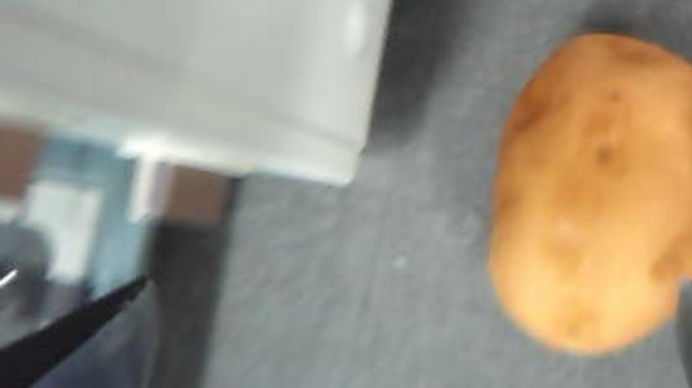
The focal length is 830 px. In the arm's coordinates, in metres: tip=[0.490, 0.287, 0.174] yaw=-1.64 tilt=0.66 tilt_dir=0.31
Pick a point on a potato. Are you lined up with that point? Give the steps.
Potato: pixel (604, 194)
Going straight down, the gripper lands at: (530, 314)
Offset right in the picture ≈ 0.022 m
Offset up in the picture ≈ 0.032 m
Picture right, in the arm's axes = (cos(yaw), sin(yaw)) = (cos(-1.64), sin(-1.64)) = (-0.069, -0.998)
Picture up, in the arm's axes = (-sin(yaw), cos(yaw)) = (0.998, -0.069)
Move = offset right × picture right + offset up × picture up = 0.022 × (-0.069, -0.998) + 0.032 × (0.998, -0.069) = (0.030, -0.024) m
New position = tip + move = (0.490, 0.287) + (0.030, -0.024) = (0.520, 0.263) m
Length of the move = √(0.030² + (-0.024)²) = 0.038 m
Lined up (within 0.02 m)? 0.038 ≥ 0.02, so no
